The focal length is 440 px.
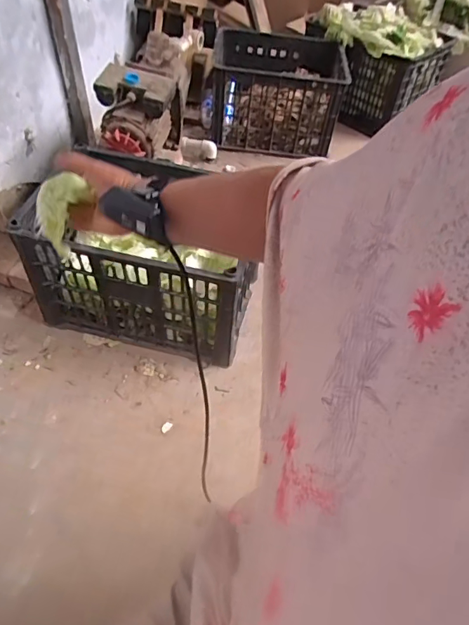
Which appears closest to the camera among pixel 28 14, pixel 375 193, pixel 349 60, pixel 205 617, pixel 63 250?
pixel 375 193

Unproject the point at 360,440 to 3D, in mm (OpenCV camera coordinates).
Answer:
(54, 57, 181)

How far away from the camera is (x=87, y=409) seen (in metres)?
0.924

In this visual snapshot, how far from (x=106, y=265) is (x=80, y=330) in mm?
234

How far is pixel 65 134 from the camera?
1.375 meters

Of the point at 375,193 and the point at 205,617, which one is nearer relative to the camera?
the point at 375,193

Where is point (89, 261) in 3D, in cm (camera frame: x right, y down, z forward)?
(-28.7, -8.7, 89.4)

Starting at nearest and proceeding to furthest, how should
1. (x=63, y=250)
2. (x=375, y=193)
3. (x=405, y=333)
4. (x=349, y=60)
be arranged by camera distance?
(x=405, y=333) → (x=375, y=193) → (x=63, y=250) → (x=349, y=60)

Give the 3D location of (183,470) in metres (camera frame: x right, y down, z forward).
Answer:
(-0.104, 0.325, 0.836)

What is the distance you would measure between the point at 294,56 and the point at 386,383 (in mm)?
1535

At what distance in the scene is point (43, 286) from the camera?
970 millimetres

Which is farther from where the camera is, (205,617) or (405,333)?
(205,617)

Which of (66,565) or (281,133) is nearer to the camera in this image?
(66,565)

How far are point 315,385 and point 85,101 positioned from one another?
137.1 centimetres

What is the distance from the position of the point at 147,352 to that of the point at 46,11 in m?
0.875

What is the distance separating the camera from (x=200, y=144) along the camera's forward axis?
1.459 metres

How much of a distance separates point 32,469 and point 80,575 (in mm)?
234

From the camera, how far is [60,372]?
978 mm

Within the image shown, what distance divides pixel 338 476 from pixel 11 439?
85.3 centimetres

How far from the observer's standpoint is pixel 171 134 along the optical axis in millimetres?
1240

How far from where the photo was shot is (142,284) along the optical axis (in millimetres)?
907

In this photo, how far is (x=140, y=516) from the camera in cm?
75.5

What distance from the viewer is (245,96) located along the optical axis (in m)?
1.420
